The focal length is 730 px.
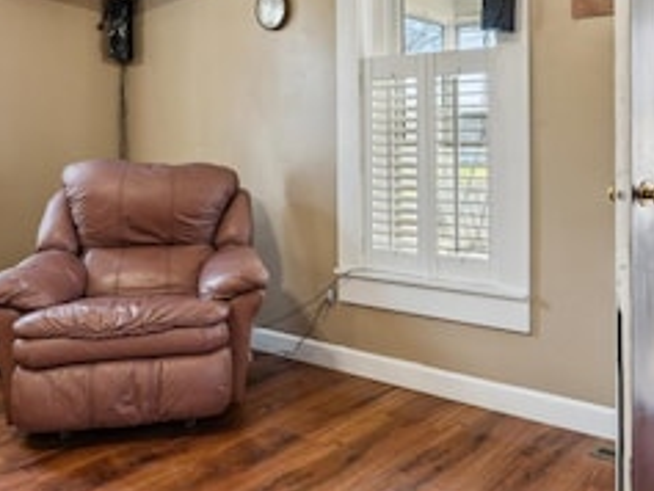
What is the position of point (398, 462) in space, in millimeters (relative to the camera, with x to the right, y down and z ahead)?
(260, 705, 2544)

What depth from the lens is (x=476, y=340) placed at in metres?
3.01

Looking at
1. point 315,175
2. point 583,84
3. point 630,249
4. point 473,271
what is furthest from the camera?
point 315,175

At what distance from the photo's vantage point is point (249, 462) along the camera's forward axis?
8.55 ft

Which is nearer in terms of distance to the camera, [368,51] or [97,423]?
[97,423]

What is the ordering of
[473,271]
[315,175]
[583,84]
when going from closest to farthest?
1. [583,84]
2. [473,271]
3. [315,175]

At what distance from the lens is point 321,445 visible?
2.71 meters

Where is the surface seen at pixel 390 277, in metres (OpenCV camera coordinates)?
(0.30, 0.12, 3.29)

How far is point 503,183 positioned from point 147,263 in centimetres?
160

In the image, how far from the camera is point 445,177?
121 inches

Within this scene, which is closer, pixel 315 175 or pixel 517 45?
pixel 517 45

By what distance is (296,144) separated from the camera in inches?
143

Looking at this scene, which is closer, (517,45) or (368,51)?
(517,45)

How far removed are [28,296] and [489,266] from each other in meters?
1.72

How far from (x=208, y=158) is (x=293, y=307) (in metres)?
0.97

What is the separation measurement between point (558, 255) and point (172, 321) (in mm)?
1438

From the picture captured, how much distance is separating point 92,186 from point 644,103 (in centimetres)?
258

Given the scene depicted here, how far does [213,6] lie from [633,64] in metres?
2.78

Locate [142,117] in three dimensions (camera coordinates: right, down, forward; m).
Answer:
(-1.05, -0.78, 4.42)

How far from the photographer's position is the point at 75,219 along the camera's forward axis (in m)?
3.51

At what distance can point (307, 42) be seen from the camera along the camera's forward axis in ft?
11.4

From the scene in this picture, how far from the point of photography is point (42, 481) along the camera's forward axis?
255 cm

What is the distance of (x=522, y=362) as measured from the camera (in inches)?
113
